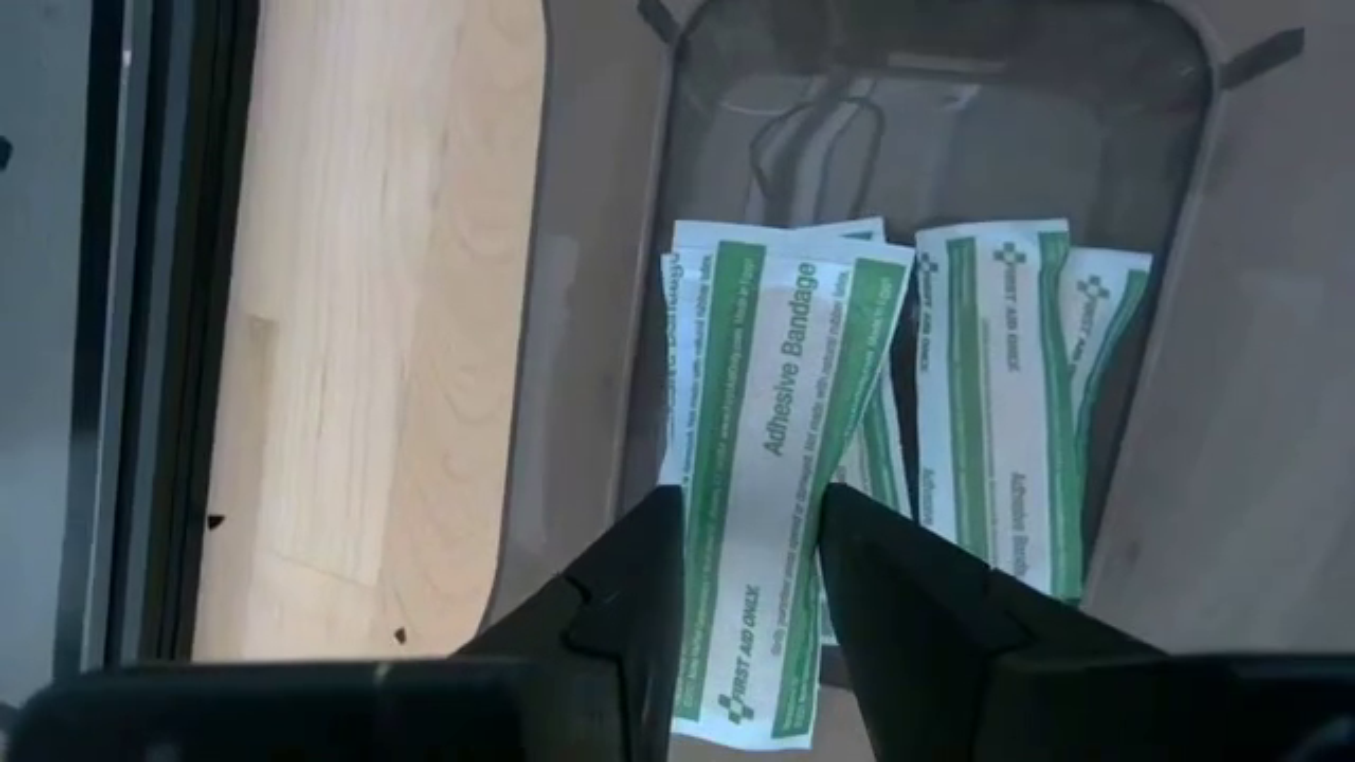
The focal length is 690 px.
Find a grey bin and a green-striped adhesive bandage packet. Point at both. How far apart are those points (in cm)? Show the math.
Grey bin: pixel (1116, 115), depth ≈ 14.5 cm
Green-striped adhesive bandage packet: pixel (1000, 483), depth ≈ 14.7 cm
Difference in the image plane ≈ 8.3 cm
Depth difference = 14.7 - 14.5 = 0.2 cm
Distance = √(difference in the image plane² + depth difference²) = √(8.3² + 0.2²) = 8.3 cm
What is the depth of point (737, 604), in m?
0.11
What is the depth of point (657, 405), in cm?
17.8
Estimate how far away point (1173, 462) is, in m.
0.15
